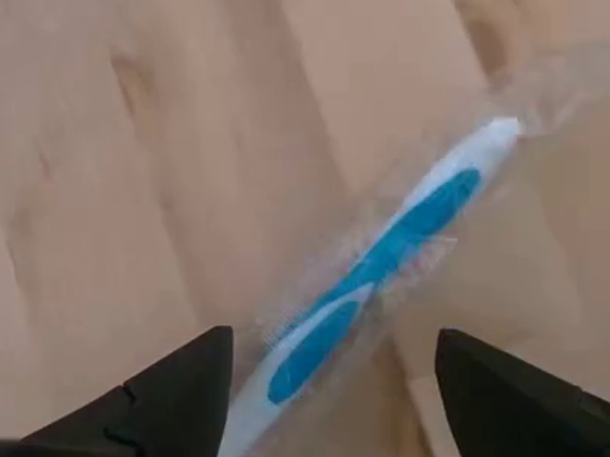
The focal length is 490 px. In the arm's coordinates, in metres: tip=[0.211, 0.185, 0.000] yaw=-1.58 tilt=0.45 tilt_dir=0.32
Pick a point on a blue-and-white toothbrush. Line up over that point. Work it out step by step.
Blue-and-white toothbrush: at (459, 176)
Where the gripper would land: (347, 341)
Offset right in the image ≈ 0.028 m
Offset up in the image ≈ 0.040 m
Image right, in the arm's axes = (cos(yaw), sin(yaw)) = (cos(-1.58), sin(-1.58)) = (-0.009, -1.000)
Image up, in the arm's axes = (-sin(yaw), cos(yaw)) = (1.000, -0.009)
Move = offset right × image right + offset up × image up = 0.028 × (-0.009, -1.000) + 0.040 × (1.000, -0.009) = (0.040, -0.028) m
New position = tip + move = (0.211, 0.185) + (0.040, -0.028) = (0.251, 0.157) m
Length of the move = √(0.040² + (-0.028)²) = 0.049 m
Lined up before moving (within 0.02 m)? 0.049 ≥ 0.02, so no
